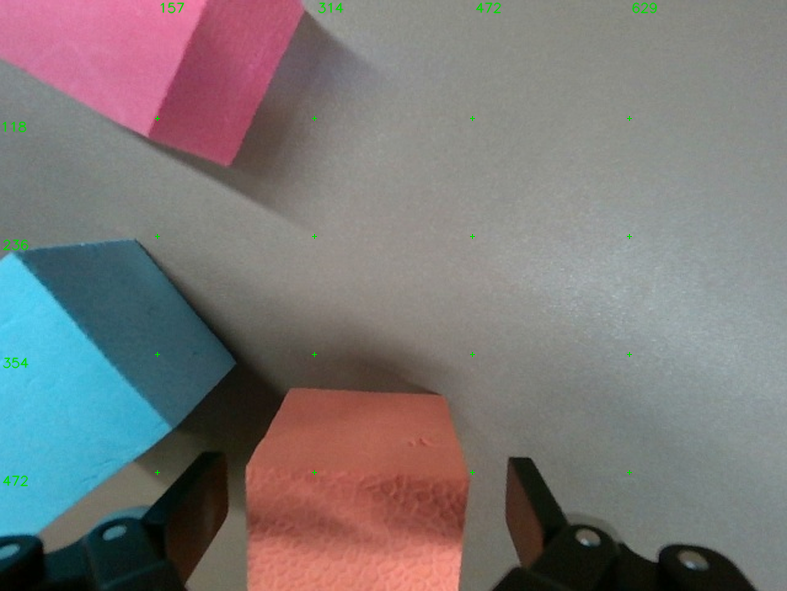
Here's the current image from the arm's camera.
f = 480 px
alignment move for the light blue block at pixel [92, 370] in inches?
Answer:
Left 2.7in; up 1.9in.
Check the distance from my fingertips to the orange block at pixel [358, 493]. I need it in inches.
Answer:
Roughly 1.6in.
